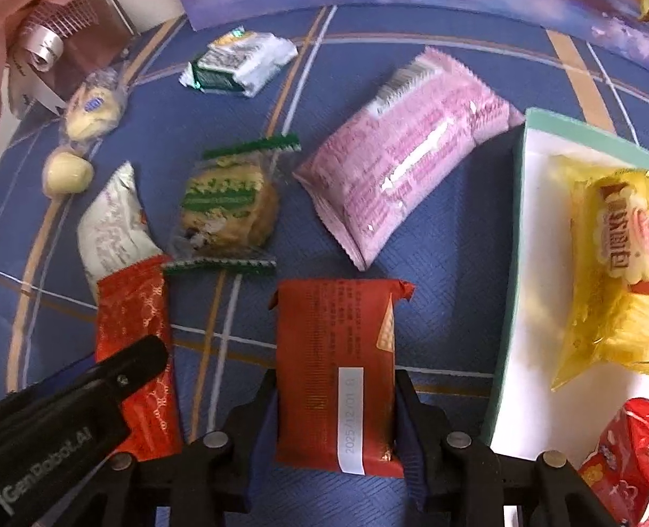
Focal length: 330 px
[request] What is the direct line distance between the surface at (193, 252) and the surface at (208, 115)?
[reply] 12 centimeters
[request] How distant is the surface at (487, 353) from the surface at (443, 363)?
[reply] 2 centimeters
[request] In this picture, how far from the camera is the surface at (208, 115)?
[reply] 21 centimeters
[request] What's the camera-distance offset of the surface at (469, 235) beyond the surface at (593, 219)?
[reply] 4 centimeters
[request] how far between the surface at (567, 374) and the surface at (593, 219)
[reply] 6 centimeters
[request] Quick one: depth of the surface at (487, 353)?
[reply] 12 centimeters
